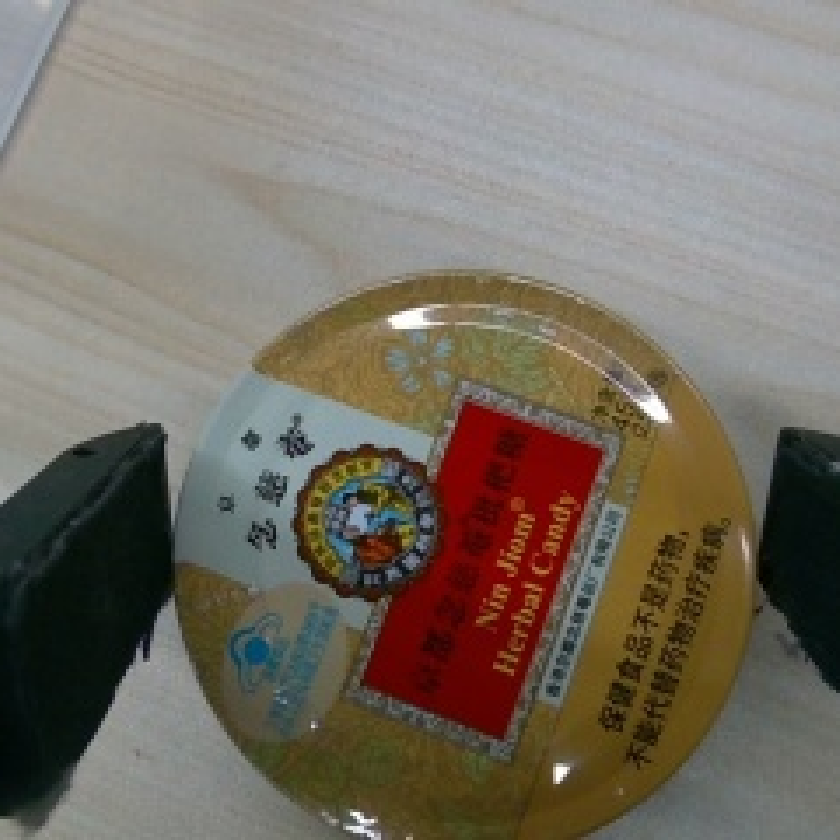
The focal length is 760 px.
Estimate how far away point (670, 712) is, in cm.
8.8
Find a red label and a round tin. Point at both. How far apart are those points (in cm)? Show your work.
Red label: at (456, 645), depth ≈ 9.0 cm
Round tin: at (467, 516), depth ≈ 9.1 cm
Difference in the image plane ≈ 1.5 cm
Depth difference = 9.1 − 9.0 = 0.1 cm
Total distance = √(difference in the image plane² + depth difference²) = √(1.5² + 0.1²) = 1.5 cm
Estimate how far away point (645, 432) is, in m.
0.09
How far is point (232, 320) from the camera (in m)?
0.12
